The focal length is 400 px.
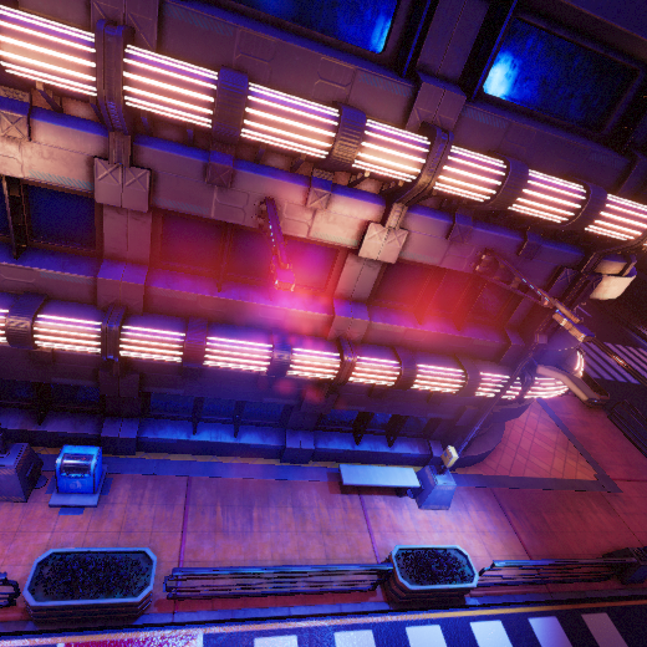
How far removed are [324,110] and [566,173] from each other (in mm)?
5367

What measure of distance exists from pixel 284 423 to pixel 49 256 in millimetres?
7403

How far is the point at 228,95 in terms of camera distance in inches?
224

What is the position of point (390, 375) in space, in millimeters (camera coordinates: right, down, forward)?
(1574, 1260, 9592)

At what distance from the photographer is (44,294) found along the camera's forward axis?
25.4 feet

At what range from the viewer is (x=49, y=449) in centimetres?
1005

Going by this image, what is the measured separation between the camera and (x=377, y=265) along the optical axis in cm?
927

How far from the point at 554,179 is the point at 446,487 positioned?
342 inches

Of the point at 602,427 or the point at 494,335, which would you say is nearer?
the point at 494,335

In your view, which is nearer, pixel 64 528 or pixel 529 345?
pixel 64 528

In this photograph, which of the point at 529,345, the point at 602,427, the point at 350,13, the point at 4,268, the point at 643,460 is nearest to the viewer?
the point at 350,13

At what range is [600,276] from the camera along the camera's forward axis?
992cm

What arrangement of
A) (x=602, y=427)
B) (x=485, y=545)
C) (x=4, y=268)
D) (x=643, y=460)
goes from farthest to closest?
1. (x=602, y=427)
2. (x=643, y=460)
3. (x=485, y=545)
4. (x=4, y=268)

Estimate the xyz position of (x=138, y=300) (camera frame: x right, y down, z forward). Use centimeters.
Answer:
(-382, -46, 807)

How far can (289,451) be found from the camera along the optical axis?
11.7m

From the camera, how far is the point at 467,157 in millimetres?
7007

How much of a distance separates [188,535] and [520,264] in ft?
33.4

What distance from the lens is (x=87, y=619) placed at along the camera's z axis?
7354 mm

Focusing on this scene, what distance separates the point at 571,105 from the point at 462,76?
2586mm

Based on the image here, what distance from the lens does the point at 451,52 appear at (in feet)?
23.5

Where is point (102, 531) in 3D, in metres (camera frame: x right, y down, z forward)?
(-5.13, 4.84, 8.84)

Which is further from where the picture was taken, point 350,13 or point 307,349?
point 307,349

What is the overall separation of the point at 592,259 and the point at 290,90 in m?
7.69
